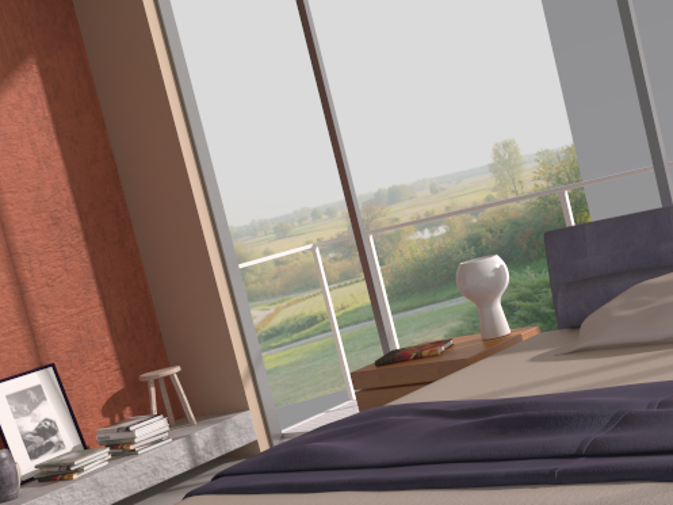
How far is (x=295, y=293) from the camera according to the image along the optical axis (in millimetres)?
23910

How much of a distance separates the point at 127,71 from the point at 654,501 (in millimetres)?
5139

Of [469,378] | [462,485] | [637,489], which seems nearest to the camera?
[637,489]

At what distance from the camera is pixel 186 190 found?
6.77 metres

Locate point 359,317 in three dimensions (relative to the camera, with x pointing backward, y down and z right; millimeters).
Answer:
(-24116, 1312, 462)

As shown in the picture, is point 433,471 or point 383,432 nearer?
point 433,471

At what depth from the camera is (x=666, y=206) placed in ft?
15.3

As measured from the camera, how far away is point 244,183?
77.9 ft

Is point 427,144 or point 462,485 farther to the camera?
point 427,144

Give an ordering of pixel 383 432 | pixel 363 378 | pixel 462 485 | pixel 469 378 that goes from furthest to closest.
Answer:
pixel 363 378 > pixel 469 378 > pixel 383 432 > pixel 462 485

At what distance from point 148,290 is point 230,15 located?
1731 centimetres

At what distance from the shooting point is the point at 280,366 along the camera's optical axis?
78.2 ft

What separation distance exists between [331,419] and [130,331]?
1279mm

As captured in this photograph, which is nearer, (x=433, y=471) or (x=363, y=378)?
(x=433, y=471)

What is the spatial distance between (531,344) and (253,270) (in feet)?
63.2

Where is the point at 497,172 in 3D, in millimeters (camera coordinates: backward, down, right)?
(-24591, -1607, 3269)

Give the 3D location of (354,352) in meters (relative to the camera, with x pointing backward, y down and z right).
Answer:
(-24.10, 2.02, 0.35)

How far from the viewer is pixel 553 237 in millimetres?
4963

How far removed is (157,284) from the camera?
7.08 meters

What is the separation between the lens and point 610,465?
2549 millimetres

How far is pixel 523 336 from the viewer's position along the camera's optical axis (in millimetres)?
5048

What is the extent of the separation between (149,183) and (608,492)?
16.0 ft

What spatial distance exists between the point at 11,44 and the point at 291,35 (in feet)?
57.4
